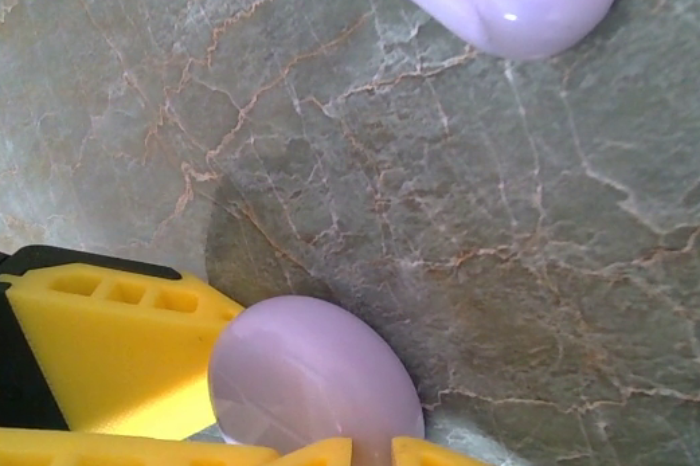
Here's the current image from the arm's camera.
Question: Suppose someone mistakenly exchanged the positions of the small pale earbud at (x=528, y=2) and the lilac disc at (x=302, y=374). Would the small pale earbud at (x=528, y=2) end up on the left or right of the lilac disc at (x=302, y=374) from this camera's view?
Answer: Left

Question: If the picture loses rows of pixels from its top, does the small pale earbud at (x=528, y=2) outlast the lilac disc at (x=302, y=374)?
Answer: No

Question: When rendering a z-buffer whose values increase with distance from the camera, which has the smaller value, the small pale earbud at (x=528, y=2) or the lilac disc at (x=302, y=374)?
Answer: The small pale earbud

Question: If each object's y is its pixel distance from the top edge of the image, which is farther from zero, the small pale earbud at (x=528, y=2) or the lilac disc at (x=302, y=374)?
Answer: The lilac disc

